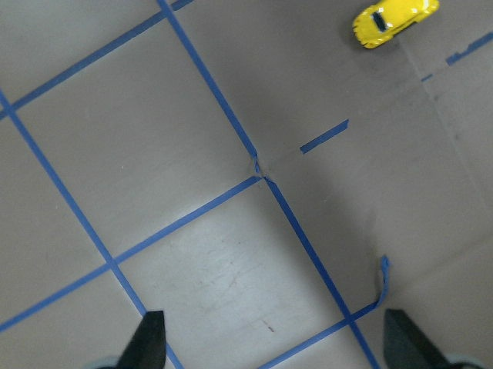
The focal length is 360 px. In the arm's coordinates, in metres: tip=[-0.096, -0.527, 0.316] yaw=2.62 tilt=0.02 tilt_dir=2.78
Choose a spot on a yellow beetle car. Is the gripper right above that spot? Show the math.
Yellow beetle car: at (386, 18)
Spot straight below the gripper: (253, 204)
Offset right in the image ≈ 0.161 m
Offset up in the image ≈ 0.230 m
Image right, in the arm's axes = (cos(yaw), sin(yaw)) = (cos(2.62), sin(2.62)) = (-0.867, 0.498)
Image up, in the arm's axes = (-sin(yaw), cos(yaw)) = (-0.498, -0.867)
Move = offset right * image right + offset up * image up = 0.161 * (-0.867, 0.498) + 0.230 * (-0.498, -0.867) = (-0.254, -0.119) m
Target = tip + move = (-0.096, -0.527) + (-0.254, -0.119) = (-0.350, -0.646) m
Length of the move = sqrt((-0.254)^2 + (-0.119)^2) = 0.280 m
Lined up (within 0.02 m)? 0.280 >= 0.02, so no
